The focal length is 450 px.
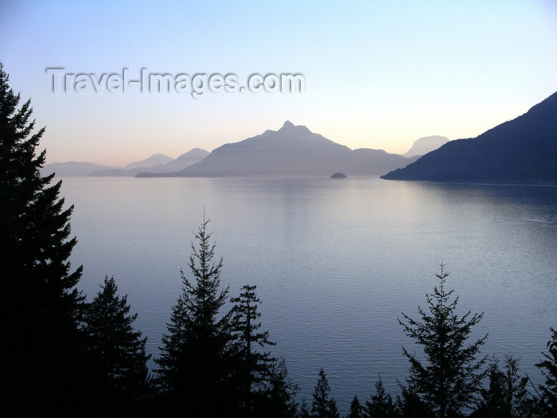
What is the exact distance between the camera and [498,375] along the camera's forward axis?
19.8 m

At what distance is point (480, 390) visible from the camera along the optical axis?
642 inches

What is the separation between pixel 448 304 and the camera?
4125 cm

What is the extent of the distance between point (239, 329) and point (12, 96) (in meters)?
13.3

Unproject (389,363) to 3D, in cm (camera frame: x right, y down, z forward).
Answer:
(734, 1021, 3002)

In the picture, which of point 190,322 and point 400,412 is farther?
point 400,412

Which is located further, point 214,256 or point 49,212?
point 214,256

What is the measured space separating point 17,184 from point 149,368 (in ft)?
55.4

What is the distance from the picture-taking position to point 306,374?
94.3ft

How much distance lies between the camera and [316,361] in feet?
98.7

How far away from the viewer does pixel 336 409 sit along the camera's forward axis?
22.4 meters

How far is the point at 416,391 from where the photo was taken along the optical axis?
16.3 meters

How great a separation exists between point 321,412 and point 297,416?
116cm

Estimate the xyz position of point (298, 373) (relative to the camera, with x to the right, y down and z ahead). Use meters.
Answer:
(1.29, 10.43, 28.75)

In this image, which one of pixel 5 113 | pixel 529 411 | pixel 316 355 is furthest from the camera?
pixel 316 355

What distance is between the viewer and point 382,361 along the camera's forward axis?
30172 mm

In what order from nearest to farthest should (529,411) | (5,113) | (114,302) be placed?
(529,411)
(5,113)
(114,302)

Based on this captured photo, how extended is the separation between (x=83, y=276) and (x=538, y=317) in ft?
147

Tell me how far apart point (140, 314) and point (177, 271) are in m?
15.5

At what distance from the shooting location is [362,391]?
26.5m

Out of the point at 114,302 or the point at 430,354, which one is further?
the point at 114,302

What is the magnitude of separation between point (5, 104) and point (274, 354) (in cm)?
2184

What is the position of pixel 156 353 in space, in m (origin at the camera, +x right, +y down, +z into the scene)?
(-8.11, 9.62, 30.14)
